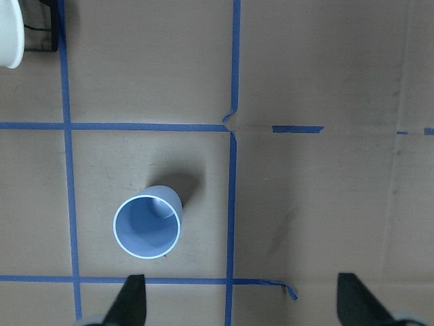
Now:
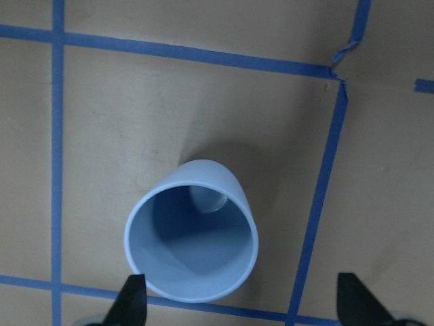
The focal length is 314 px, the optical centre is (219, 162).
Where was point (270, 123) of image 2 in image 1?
[195, 159]
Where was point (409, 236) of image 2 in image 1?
[290, 217]
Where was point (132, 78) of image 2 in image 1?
[112, 144]
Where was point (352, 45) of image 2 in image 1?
[233, 112]
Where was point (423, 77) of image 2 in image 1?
[276, 124]
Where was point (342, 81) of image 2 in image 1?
[231, 132]
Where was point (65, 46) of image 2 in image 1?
[72, 130]
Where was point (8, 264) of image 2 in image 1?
[44, 268]
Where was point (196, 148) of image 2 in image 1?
[154, 179]
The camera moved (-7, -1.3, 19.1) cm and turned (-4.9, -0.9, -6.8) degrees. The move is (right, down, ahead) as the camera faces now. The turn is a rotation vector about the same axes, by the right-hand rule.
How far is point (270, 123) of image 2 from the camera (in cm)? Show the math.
In image 1: (195, 159)
Lens distortion: small
With the camera's turn undone = (195, 159) rotated by (4.9, 0.9, 6.8) degrees = (202, 130)
Disparity in x = 202 - 270 = -68 px
Pixels from centre = 202 - 219 = -17 px
Depth = (focal length · move right - pixels from centre · move ahead) / disparity = (314 · (-7) - (-17) · 19.1) / (-68) = (-2198 - (-324.7)) / (-68) = -1873.3 / (-68) = 27.5 cm
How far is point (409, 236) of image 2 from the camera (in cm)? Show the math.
In image 1: (290, 217)
Lens distortion: small
With the camera's turn undone = (290, 217) rotated by (4.9, 0.9, 6.8) degrees = (289, 198)
Disparity in x = 289 - 409 = -120 px
Pixels from centre = 289 - 219 = 70 px
Depth = (focal length · move right - pixels from centre · move ahead) / disparity = (314 · (-7) - 70 · 19.1) / (-120) = (-2198 - 1337) / (-120) = -3535 / (-120) = 29.5 cm
